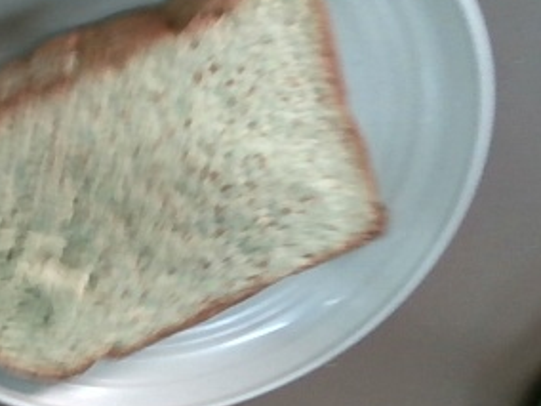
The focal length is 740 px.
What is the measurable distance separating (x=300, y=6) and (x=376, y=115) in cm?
7.3

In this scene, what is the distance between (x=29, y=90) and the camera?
0.621 feet

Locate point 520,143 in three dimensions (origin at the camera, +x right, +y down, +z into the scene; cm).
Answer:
(9.7, -2.4, 30.0)

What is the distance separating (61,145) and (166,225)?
39mm

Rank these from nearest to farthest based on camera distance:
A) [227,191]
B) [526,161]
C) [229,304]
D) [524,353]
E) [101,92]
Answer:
[101,92] < [227,191] < [229,304] < [526,161] < [524,353]

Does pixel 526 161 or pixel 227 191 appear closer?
pixel 227 191

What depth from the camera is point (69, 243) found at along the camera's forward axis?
211 mm

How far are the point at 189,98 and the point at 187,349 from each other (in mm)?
124

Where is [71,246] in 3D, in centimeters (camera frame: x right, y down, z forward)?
(-5.8, 1.3, 21.2)

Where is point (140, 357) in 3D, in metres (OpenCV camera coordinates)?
(-0.049, 0.058, 0.277)

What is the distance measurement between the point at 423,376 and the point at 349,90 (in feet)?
0.565

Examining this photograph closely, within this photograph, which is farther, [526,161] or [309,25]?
[526,161]

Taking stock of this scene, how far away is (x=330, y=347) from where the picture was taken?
296mm

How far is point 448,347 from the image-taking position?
1.179ft

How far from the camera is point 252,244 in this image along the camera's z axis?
0.225 metres

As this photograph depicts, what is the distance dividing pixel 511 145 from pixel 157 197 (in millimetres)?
156

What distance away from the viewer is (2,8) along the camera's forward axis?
188mm

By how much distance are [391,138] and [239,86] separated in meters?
0.085

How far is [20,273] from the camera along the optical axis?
21.4 centimetres

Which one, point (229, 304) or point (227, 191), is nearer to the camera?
point (227, 191)

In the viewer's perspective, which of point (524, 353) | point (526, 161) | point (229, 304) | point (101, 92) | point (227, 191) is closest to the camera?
point (101, 92)

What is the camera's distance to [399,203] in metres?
0.277

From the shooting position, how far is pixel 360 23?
0.234m
